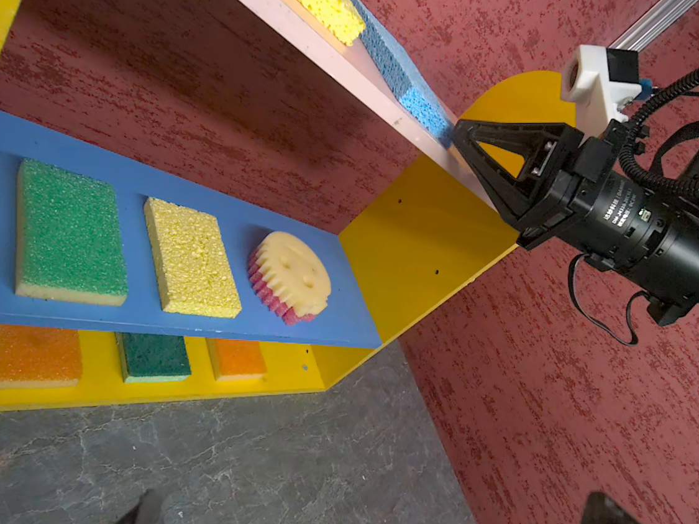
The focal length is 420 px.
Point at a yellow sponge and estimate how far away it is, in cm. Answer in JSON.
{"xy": [197, 288], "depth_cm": 40.2}
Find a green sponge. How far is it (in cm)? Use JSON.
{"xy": [69, 226], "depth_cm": 33.4}
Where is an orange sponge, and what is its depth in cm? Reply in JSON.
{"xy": [31, 358], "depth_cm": 38.3}
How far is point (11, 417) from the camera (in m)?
0.376
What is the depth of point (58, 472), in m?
0.378
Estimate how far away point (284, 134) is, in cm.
67.5
